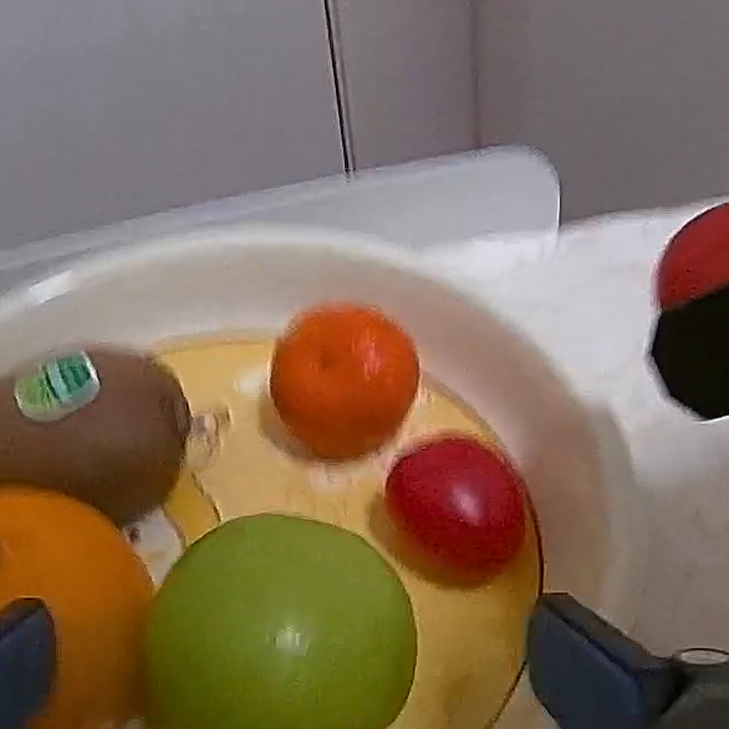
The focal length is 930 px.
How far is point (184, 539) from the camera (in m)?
0.231
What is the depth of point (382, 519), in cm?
22.7
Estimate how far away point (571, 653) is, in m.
0.120
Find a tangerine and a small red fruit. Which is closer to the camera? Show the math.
Tangerine: at (343, 378), depth ≈ 22.7 cm
Small red fruit: at (454, 509), depth ≈ 20.1 cm
Comparison: 20.1 < 22.7
Closer to the camera: small red fruit
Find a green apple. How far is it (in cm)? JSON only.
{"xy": [280, 641], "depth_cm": 15.2}
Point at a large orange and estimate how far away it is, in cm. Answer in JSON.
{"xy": [92, 603], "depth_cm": 17.3}
